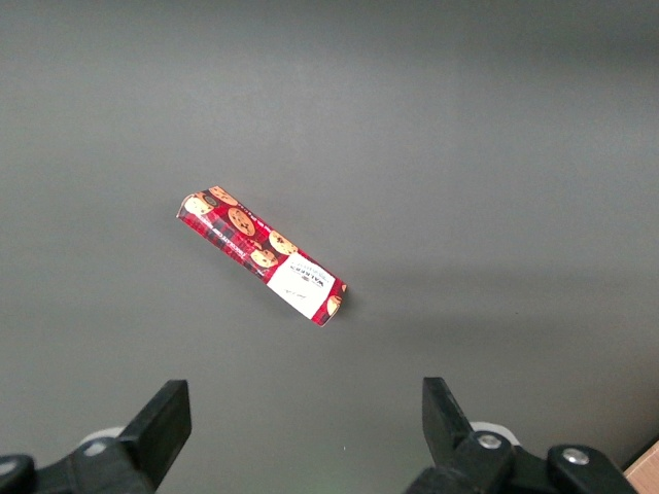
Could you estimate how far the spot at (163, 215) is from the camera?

22.0 in

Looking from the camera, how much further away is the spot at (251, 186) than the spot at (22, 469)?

18.3 in

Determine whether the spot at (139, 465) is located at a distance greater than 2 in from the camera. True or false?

true

